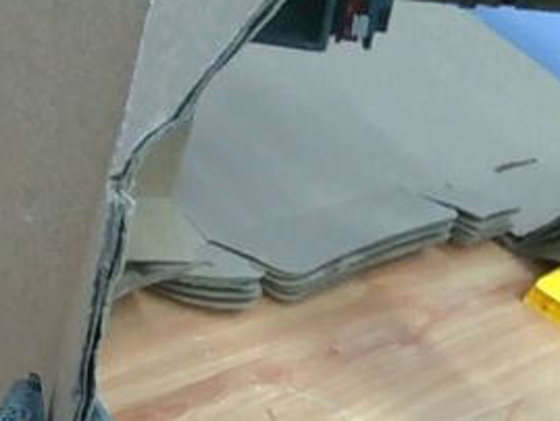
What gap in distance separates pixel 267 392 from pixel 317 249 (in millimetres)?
109

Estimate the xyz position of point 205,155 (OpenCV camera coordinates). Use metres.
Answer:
(-0.051, -0.036, 0.601)

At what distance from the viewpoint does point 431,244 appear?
0.635 m

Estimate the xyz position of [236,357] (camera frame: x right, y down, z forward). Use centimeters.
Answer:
(-2.4, 7.8, 48.3)

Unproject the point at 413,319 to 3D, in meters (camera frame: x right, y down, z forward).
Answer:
(0.077, 0.068, 0.577)

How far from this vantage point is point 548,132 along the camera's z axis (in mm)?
837

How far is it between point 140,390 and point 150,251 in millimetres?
91

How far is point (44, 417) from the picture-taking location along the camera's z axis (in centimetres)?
12.0

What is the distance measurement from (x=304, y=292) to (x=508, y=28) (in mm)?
506

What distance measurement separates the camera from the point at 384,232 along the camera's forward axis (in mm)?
592

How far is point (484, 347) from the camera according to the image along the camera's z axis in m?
0.587

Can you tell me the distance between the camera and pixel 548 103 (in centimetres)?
87.1

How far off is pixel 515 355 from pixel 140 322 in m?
0.247

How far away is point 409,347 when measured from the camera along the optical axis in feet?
1.823

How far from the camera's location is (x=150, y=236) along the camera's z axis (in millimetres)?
508

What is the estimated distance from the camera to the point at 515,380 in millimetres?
573
